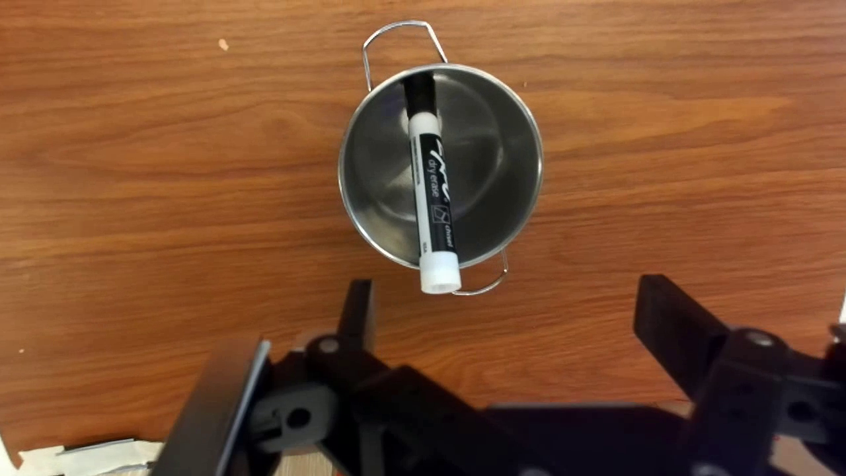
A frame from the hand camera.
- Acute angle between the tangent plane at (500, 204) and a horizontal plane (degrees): 76
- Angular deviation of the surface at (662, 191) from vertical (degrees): 90
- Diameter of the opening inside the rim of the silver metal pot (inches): 4
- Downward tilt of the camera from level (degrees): 70
